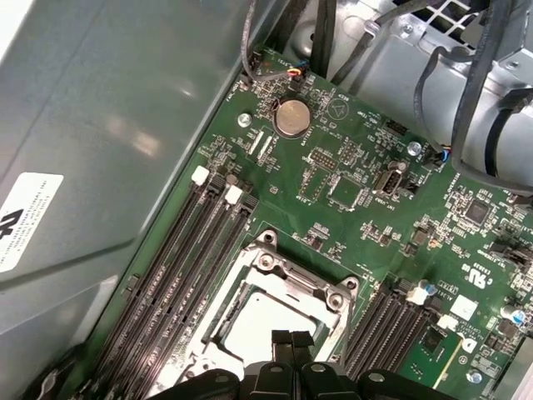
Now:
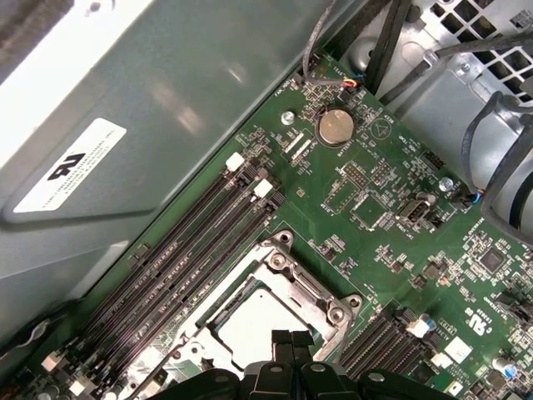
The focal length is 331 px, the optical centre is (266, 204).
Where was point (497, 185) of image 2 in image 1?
[460, 138]
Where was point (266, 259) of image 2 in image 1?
[254, 262]
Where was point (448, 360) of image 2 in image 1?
[454, 320]
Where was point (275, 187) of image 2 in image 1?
[246, 190]
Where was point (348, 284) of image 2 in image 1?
[341, 268]
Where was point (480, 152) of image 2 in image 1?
[444, 109]
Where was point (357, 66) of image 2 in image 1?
[303, 52]
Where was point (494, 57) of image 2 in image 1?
[432, 12]
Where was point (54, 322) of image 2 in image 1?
[64, 371]
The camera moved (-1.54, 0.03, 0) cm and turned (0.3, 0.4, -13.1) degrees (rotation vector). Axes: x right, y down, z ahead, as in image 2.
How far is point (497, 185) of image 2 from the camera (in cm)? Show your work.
Same point in image 1: (460, 138)
Lens distortion: small
Corrected for the turn = (460, 138) rotated by (-0.3, -0.4, 13.1) degrees = (466, 185)
Shift in x = 466 − 497 = -31 px
Pixels from centre = 466 − 266 = 200 px
Depth = (focal length × move right − pixels from centre × move ahead) ÷ shift = (331 × (-1.54) − 200 × 0) ÷ (-31) = (-509.74 − 0) ÷ (-31) = -509.74 ÷ (-31) = 16.4 cm
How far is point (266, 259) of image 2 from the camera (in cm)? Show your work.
Same point in image 1: (254, 262)
Lens distortion: small
Corrected for the turn = (254, 262) rotated by (-0.3, -0.4, 13.1) degrees = (239, 259)
Shift in x = 239 − 266 = -27 px
Pixels from centre = 239 − 266 = -27 px
Depth = (focal length × move right − pixels from centre × move ahead) ÷ shift = (331 × (-1.54) − (-27) × 0) ÷ (-27) = (-509.74 − 0) ÷ (-27) = -509.74 ÷ (-27) = 18.9 cm
